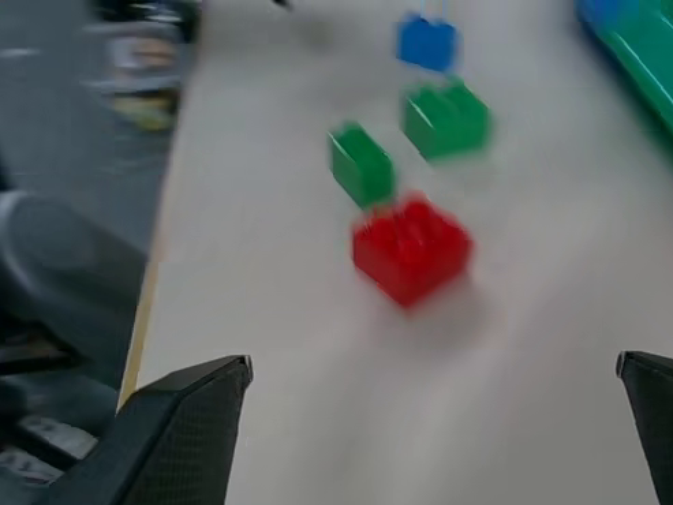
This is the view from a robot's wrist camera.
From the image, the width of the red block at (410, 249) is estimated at 3.7 centimeters.
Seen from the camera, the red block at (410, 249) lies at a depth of 18.6 centimeters.
